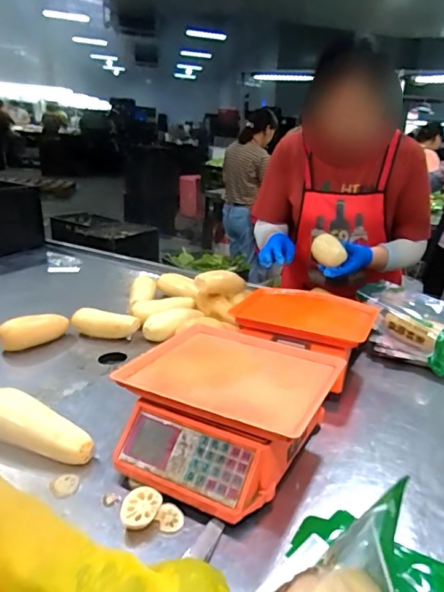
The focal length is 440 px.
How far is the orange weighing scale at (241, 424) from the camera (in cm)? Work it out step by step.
Opposite edges: (113, 370), (301, 451)
Actual size ≈ 32.4 cm
Size in pixels = √((301 - 113)² + (451 - 370)²) = 205 px
Depth = focal length × actual size / size in pixels = 440 × 32.4 / 205 = 69.5 cm
